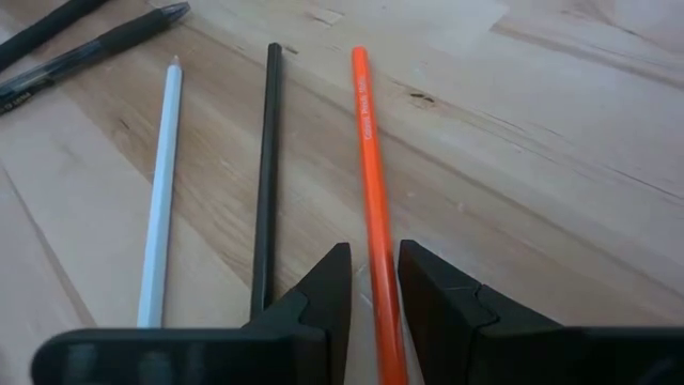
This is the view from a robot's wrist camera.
Along the approach direction, how far is the orange pencil @ (x=368, y=170) past the fingertips? Use a full sentence.
In the pointing direction, the distance still to close between the jaws and the orange pencil @ (x=368, y=170) is 2.6 cm.
What left-right and up-down translation of the end effector aligns it with the white pencil @ (x=160, y=203), leaving depth alone? Use a full sentence.
The sideways and vertical offset from the gripper's axis to the white pencil @ (x=160, y=203) is 8.2 cm to the left and 0.4 cm up.
How far is the thin black pencil @ (x=267, y=160) from the tool's pointing line, up or down, in the wrist camera image? Use a full sentence.
In the end effector frame, the vertical misalignment between the approach axis and the thin black pencil @ (x=267, y=160) is 1.9 cm up.
Suppose you drive the end effector forward by 1 cm. Would you still come up short of the white pencil @ (x=160, y=203)? Write 1 for yes and 0 for no.
1
The thin black pencil @ (x=267, y=160), relative to the gripper: left side or right side? Use a full sentence.
Relative to the gripper, the thin black pencil @ (x=267, y=160) is on the left.
Which vertical adjustment, up or down in the camera picture, aims the jaws straight at the orange pencil @ (x=368, y=170)? Use a full sentence.
To aim directly at the orange pencil @ (x=368, y=170), the end effector must shift, in its own camera frame, up.
Along the approach direction, how far must the gripper still advance to reach the thin black pencil @ (x=267, y=160)? Use a full sentence.
Ignoring sideways offset, the thin black pencil @ (x=267, y=160) is ahead of the fingertips along the gripper's pointing direction by 3.9 cm.
